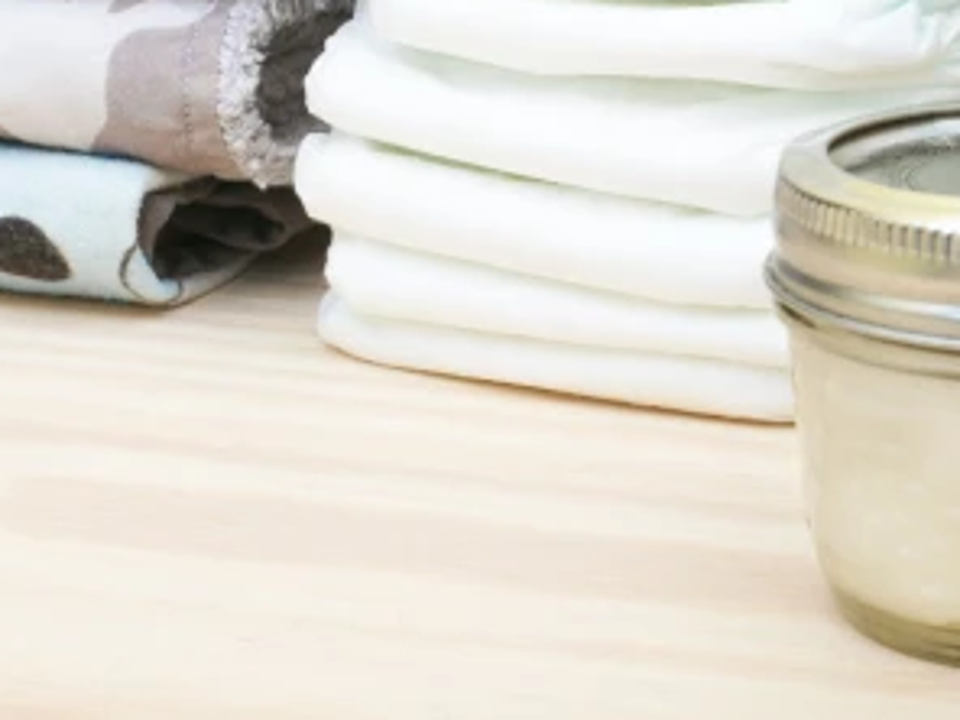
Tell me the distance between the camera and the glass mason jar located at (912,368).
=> Approx. 21.1 inches.
